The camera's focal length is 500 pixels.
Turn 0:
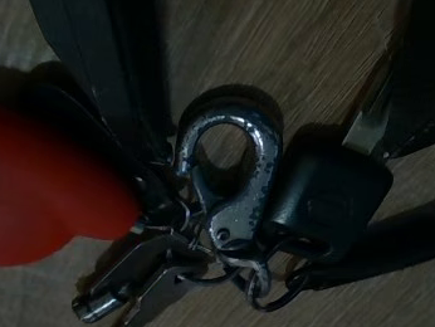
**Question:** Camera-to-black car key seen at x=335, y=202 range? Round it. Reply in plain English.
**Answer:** About 12 cm.

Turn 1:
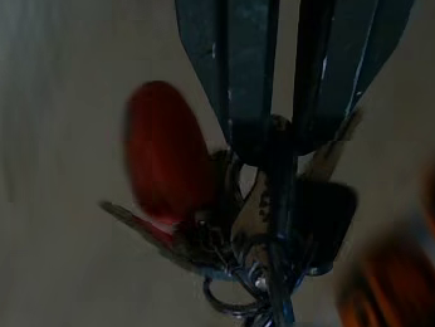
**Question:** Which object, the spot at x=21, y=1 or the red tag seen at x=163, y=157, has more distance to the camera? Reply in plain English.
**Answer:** The spot at x=21, y=1.

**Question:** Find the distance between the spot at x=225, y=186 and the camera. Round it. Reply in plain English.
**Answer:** Its depth is about 11 cm.

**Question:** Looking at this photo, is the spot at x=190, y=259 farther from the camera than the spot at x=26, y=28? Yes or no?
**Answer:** No.

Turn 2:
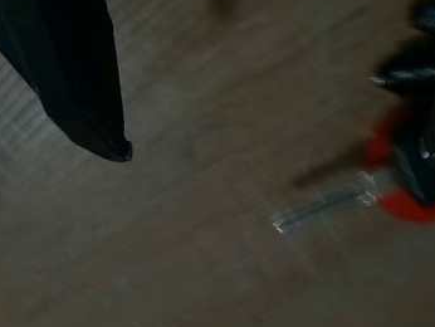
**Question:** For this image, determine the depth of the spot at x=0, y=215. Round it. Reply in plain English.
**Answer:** It's roughly 19 cm from the lens.

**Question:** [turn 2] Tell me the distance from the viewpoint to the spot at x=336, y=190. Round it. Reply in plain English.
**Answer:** The spot at x=336, y=190 sits about 17 cm away.

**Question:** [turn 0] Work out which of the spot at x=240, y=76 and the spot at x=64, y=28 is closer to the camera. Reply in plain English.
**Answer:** The spot at x=64, y=28, I think.

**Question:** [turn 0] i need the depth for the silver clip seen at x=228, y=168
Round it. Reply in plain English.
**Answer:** 12 cm, roughly.

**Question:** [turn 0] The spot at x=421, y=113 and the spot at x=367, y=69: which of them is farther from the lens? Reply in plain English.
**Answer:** Looks like the spot at x=367, y=69.

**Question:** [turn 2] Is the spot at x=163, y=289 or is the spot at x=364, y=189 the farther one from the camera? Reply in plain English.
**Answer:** The spot at x=163, y=289 is further away.

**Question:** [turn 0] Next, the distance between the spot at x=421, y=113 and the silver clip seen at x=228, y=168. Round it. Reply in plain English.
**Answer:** Best guess: 5 cm.

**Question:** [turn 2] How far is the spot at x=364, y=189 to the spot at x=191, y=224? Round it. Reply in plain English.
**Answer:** Just about 6 cm.

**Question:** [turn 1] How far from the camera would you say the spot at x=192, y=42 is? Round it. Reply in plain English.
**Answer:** Roughly 8 cm.

